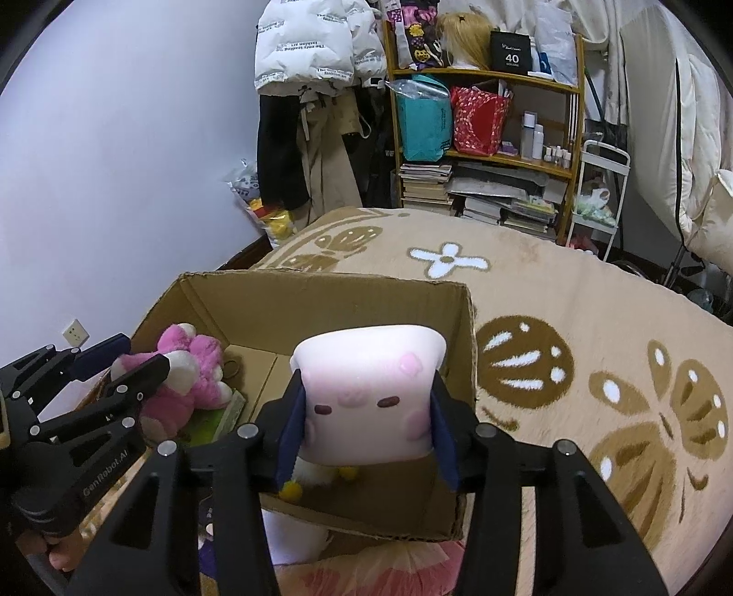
Is the spot at column 155, row 377 more in the foreground than the spot at column 545, row 418? Write 1 for yes and 0 for no. 1
Along the viewing direction, how far away is the spot at column 439, row 325? I need it in millimeters. Reply in plain English. Measured from the camera, the spot at column 439, row 325 is 197 mm away.
Let me check the distance from the spot at column 169, row 367 to the spot at column 313, row 146. I need it in millimeters. Reply in plain English. The spot at column 169, row 367 and the spot at column 313, row 146 are 1000 mm apart.
Looking at this photo, what's the depth of the spot at column 176, row 339? I need it in millimeters. Reply in plain English. From the lens, the spot at column 176, row 339 is about 187 mm away.
